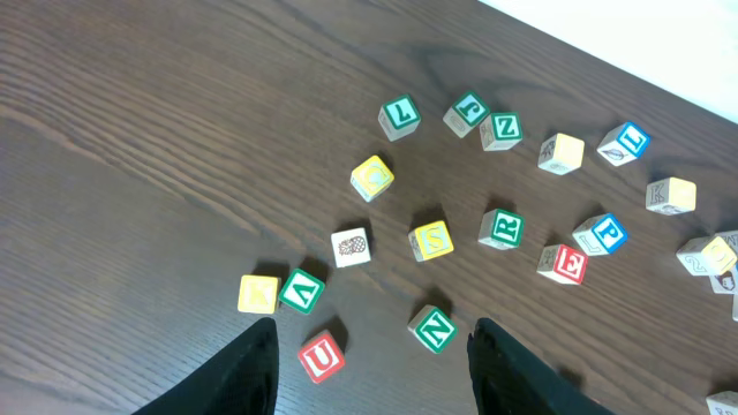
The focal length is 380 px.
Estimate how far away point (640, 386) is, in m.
0.368
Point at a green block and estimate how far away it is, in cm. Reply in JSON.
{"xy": [301, 293], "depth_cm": 32.1}
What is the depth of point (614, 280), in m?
0.387
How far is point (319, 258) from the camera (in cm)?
35.8
